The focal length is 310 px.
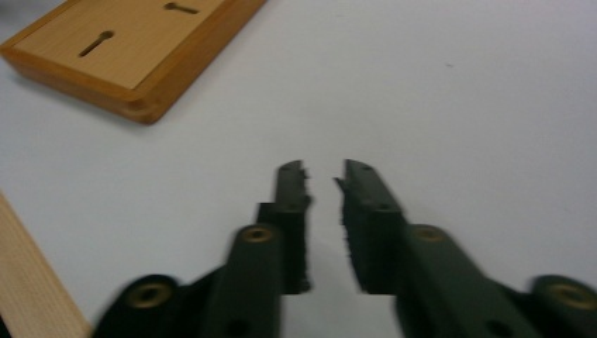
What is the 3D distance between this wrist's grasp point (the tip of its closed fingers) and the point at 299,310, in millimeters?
55

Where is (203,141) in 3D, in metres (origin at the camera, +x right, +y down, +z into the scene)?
(-0.055, -0.016, 0.177)

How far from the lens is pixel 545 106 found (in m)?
0.177

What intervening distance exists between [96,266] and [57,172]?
0.223 ft

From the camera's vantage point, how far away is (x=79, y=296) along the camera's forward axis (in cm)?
13.3

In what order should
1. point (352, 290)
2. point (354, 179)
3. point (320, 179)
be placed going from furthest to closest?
point (320, 179) → point (352, 290) → point (354, 179)

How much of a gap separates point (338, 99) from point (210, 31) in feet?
0.313

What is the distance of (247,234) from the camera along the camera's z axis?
7.1cm

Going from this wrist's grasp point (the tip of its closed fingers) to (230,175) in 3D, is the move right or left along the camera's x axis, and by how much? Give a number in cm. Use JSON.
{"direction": "left", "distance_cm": 4.5}

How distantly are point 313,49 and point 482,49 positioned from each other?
0.375ft

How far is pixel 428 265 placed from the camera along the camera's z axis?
0.059 metres

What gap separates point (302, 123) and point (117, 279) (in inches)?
4.78

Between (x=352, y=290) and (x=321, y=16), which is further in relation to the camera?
(x=321, y=16)

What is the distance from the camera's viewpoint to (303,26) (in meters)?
0.231

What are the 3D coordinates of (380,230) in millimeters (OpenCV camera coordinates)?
(20, 15, 73)

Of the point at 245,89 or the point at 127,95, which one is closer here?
the point at 127,95

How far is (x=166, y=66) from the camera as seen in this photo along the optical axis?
18.2 cm

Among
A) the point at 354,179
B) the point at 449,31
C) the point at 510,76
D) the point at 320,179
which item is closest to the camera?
the point at 354,179

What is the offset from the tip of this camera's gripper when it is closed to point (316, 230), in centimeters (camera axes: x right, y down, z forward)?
(0.0, 2.3, 3.2)

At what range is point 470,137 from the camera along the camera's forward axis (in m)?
0.168

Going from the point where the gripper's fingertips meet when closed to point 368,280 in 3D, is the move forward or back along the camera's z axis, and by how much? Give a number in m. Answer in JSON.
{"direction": "back", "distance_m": 0.037}

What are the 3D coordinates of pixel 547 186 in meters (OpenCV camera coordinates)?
(0.123, 0.009, 0.150)

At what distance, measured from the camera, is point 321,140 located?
0.567 feet

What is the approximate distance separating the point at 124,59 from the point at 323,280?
17.4 cm

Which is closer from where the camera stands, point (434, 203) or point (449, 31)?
point (434, 203)

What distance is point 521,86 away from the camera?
0.187 metres

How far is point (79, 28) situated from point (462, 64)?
0.257 metres
